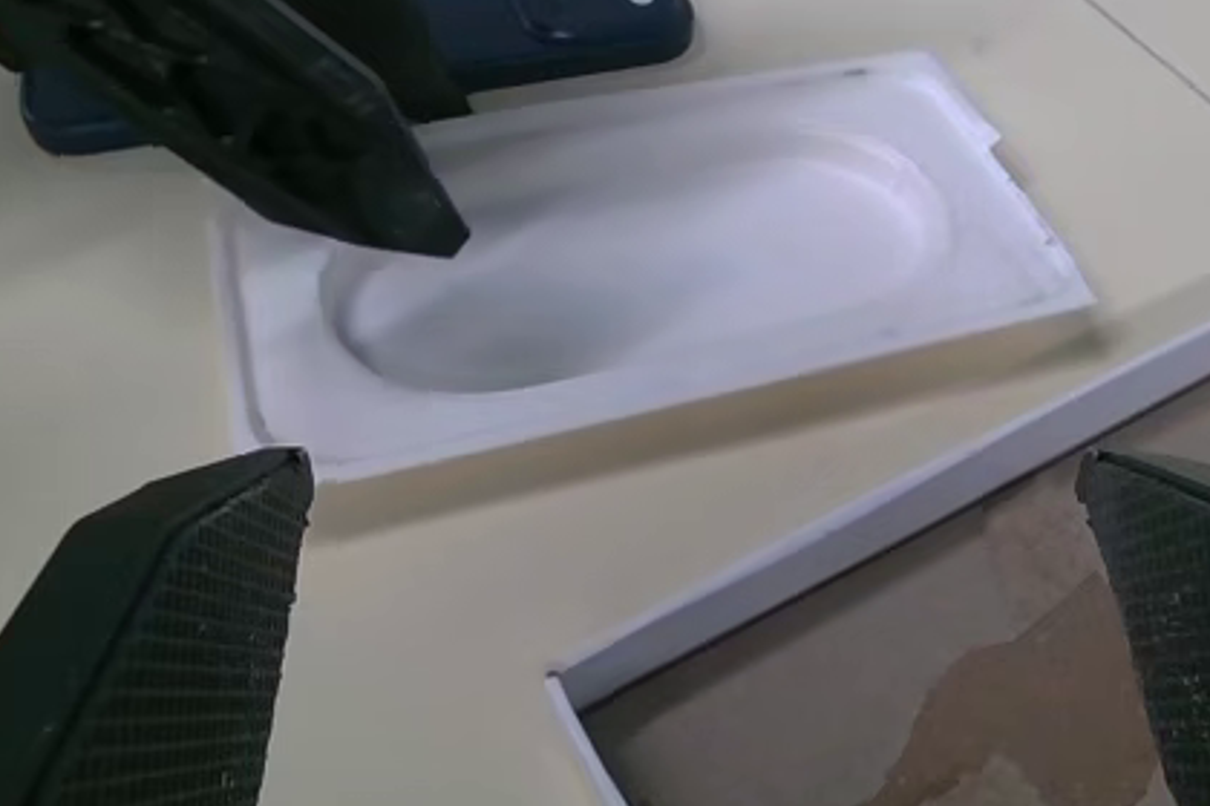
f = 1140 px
Which one is deeper in the image, the white box or the thin insert tray?
=> When the thin insert tray and the white box are compared by camera distance, the farther is the thin insert tray.
What would a ruler say the thin insert tray is, lengthwise?
=> The physical length of the thin insert tray comes to roughly 17.5 cm.
